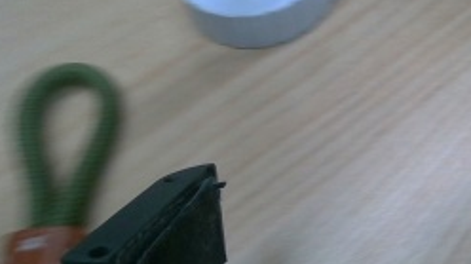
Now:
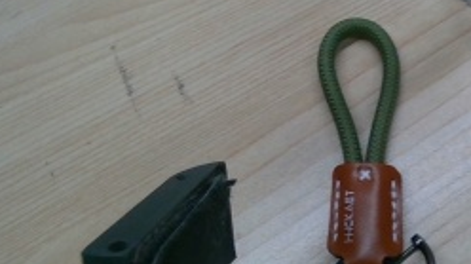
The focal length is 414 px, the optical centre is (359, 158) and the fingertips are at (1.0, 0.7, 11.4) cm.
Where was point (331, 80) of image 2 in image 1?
[27, 135]
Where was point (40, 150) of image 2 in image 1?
out of view
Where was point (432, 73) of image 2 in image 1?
[162, 115]
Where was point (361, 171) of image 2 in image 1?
[35, 239]
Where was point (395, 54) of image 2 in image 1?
[116, 97]
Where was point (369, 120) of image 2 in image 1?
[71, 176]
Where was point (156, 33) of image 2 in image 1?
out of view
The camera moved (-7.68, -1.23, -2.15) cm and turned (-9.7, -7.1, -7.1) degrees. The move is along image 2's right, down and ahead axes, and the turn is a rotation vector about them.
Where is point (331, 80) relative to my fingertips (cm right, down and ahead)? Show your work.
Match in image 1: (27, 135)
Lens distortion: small
Without the rotation = (27, 135) rotated by (9.7, 7.1, 7.1) degrees = (105, 32)
Shift in x = 105 - 331 = -226 px
Pixels from centre = 105 - 359 = -254 px
Depth = (focal length * move right - pixels from centre * move ahead) / shift = (414 * (-7.68) - (-254) * (-2.15)) / (-226) = (-3179.52 - 546.1) / (-226) = -3725.62 / (-226) = 16.5 cm
Right of the camera = (x - centre x) * depth / focal length = (331 - 359) * 16.5 / 414 = -1.1 cm
Down from the camera = (y - centre y) * depth / focal length = (80 - 158) * 16.5 / 414 = -3.1 cm
Offset = (right, down, depth) - fingertips = (-1.1, -3.1, 16.5) - (1.0, 0.7, 11.4) = (-2.1, -3.8, 5.1) cm
If I closed now, would that point be between the fingertips? no
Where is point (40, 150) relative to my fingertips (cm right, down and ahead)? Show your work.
Match in image 1: out of view, so can't triangulate
Depth by eye ≈ 17.2 cm
Right of the camera ≈ -13.4 cm
Down from the camera ≈ -0.3 cm
Offset = (right, down, depth) - fingertips = (-13.4, -0.3, 17.2) - (1.0, 0.7, 11.4) = (-14.4, -1.0, 5.8) cm
If I closed now, would that point be between the fingertips? no
